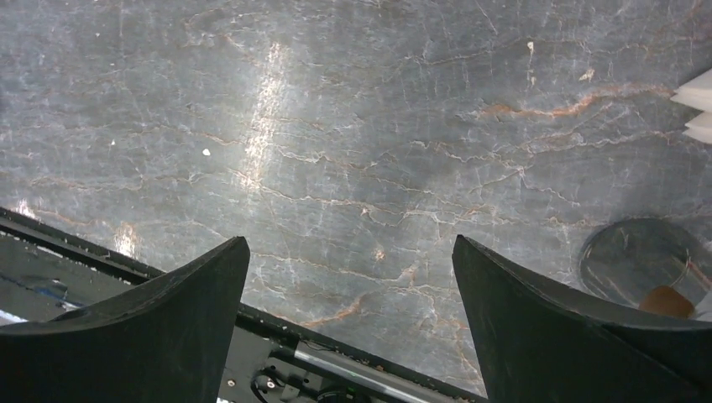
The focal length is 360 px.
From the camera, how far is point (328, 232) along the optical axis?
0.347 metres

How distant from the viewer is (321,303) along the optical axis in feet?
1.233

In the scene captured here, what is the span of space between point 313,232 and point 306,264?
0.037 m

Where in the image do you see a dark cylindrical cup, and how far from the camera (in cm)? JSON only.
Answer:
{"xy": [642, 269], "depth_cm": 31.1}

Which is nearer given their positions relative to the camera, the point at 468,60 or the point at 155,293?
the point at 155,293

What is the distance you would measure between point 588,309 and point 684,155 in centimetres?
29.4

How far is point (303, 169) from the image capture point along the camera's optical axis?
330 mm

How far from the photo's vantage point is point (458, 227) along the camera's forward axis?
0.325 metres

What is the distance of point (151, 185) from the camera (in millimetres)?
361

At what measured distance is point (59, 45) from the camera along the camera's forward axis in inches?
12.90

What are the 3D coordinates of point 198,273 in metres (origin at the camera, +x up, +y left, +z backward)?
(-0.020, 0.045, -0.104)

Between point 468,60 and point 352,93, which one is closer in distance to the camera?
point 468,60

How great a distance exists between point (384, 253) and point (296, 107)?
15.6cm

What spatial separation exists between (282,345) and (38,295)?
0.307m

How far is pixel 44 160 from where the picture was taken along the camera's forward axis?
1.220ft

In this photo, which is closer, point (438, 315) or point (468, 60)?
point (468, 60)

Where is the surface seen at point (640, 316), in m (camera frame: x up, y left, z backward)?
(-0.023, -0.057, -0.072)

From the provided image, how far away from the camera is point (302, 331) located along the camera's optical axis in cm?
39.6
